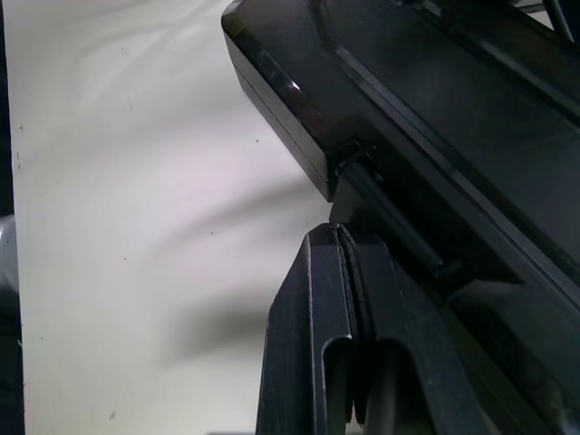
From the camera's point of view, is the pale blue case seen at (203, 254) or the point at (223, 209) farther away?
Not in frame.
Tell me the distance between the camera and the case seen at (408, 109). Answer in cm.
~9.2 cm.
